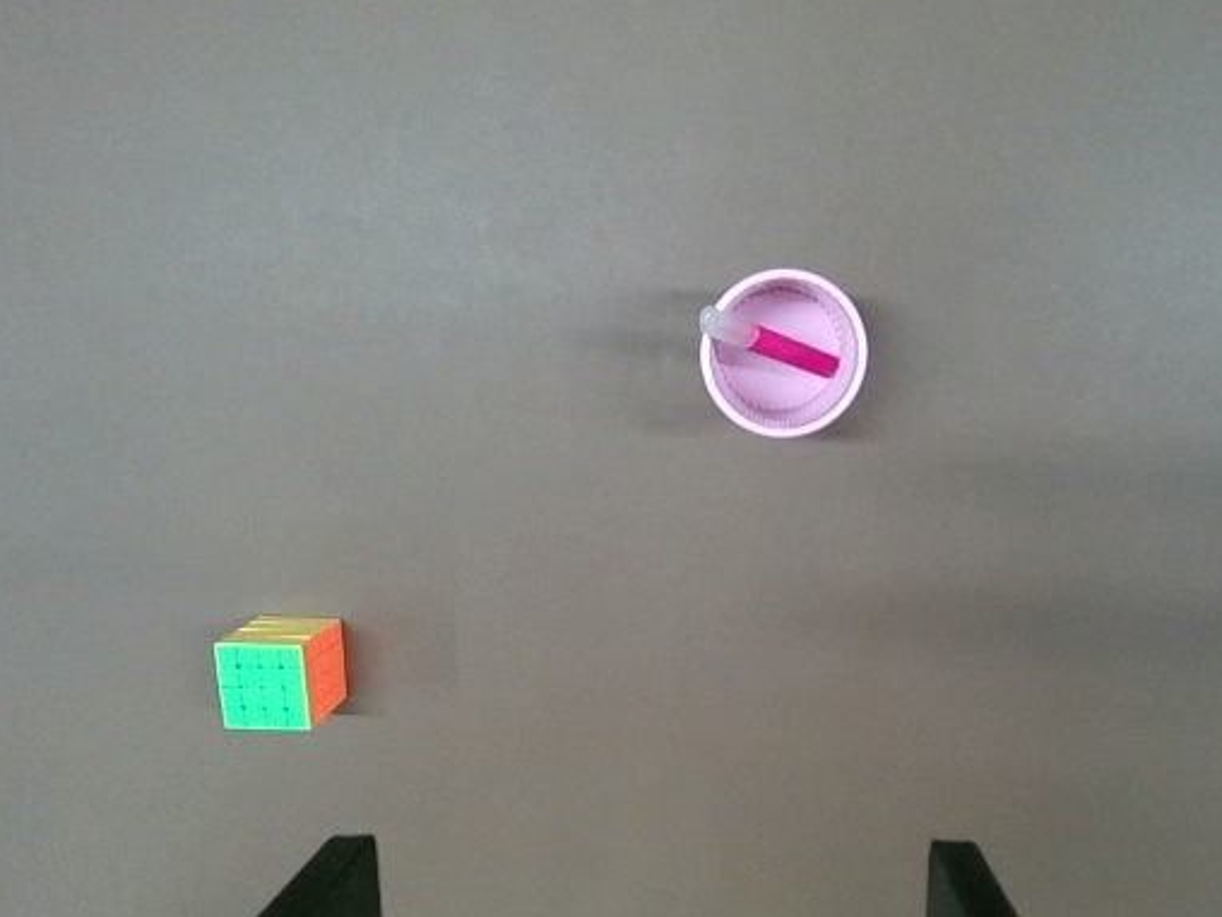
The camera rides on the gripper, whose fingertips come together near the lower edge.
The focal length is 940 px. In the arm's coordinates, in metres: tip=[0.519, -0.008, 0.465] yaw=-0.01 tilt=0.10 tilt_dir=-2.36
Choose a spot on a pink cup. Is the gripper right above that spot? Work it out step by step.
Pink cup: pixel (785, 422)
Going straight down, the gripper lands at: (744, 528)
Error right in the image ≈ 0.027 m
Error up in the image ≈ 0.071 m
Image right, in the arm's axes = (cos(yaw), sin(yaw)) = (cos(-0.01), sin(-0.01)) = (1.000, -0.010)
Image up, in the arm's axes = (-sin(yaw), cos(yaw)) = (0.010, 1.000)
Move = error right × image right + error up × image up = 0.027 × (1.000, -0.010) + 0.071 × (0.010, 1.000) = (0.028, 0.071) m
New position = tip + move = (0.519, -0.008) + (0.028, 0.071) = (0.547, 0.063) m
Length of the move = √(0.028² + 0.071²) = 0.076 m
Lined up (within 0.02 m)? 0.076 ≥ 0.02, so no
